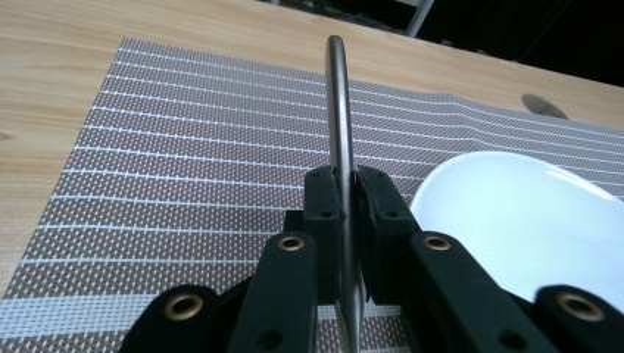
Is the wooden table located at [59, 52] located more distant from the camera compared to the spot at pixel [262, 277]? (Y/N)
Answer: Y
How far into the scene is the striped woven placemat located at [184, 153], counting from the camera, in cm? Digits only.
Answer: 14.9
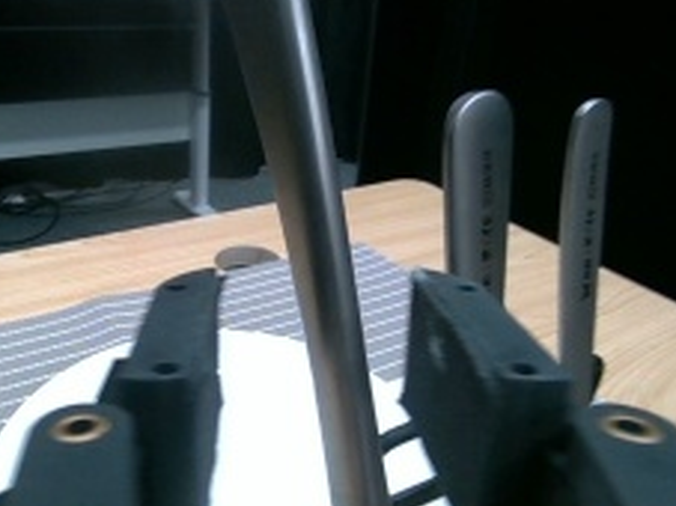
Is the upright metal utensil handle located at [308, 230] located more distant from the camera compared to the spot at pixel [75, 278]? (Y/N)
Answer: N
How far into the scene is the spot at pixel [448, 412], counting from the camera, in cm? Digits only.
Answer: 8.7
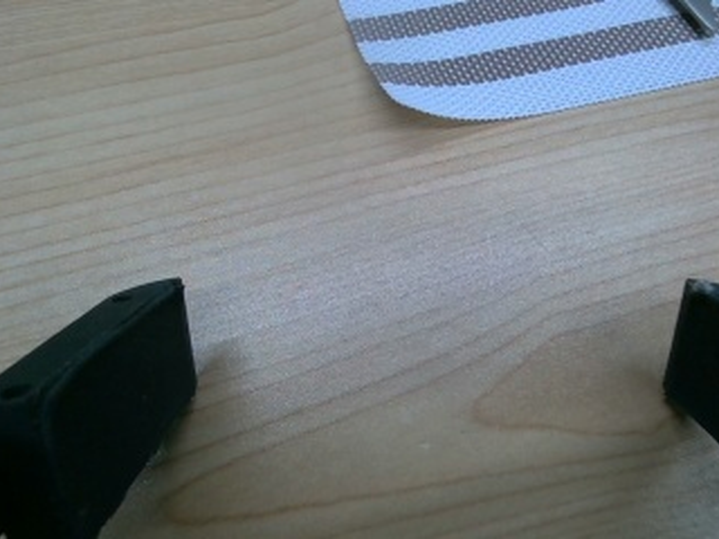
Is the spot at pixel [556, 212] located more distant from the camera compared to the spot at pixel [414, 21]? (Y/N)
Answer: N
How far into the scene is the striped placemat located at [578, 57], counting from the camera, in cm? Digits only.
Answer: 13.4
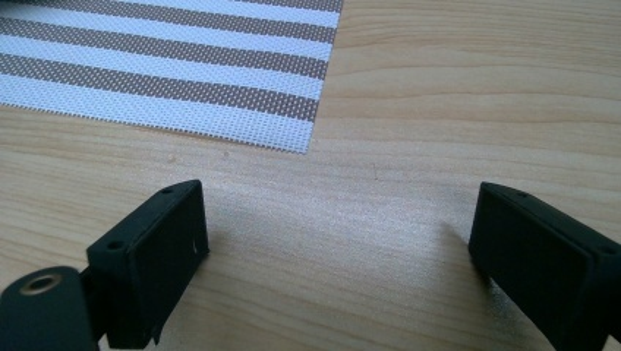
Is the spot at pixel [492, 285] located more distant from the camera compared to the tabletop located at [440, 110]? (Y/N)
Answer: N
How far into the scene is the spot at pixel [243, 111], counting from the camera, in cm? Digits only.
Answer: 12.6
